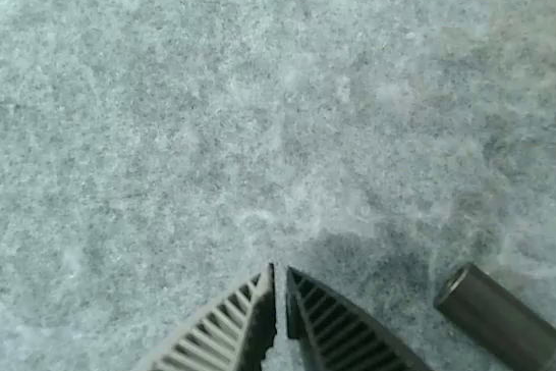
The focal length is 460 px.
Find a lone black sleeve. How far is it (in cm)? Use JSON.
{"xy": [497, 319], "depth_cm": 12.5}
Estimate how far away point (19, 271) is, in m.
0.149
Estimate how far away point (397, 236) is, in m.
0.141
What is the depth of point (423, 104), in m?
0.148
